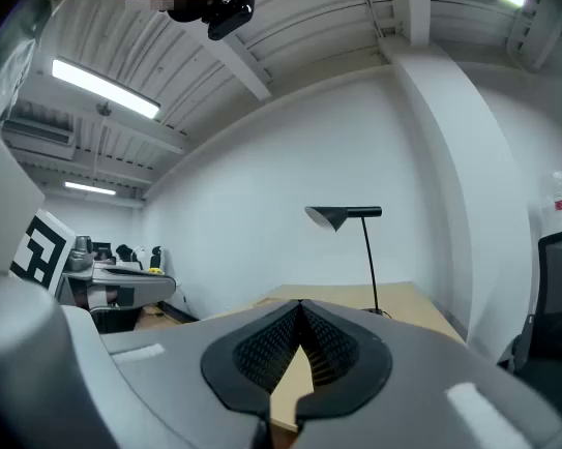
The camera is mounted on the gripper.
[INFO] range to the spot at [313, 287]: 113.3 cm
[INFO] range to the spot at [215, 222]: 187.6 cm
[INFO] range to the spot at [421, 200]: 82.7 cm
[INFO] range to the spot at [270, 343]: 7.5 cm
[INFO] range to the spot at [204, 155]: 215.8 cm
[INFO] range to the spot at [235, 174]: 175.1 cm
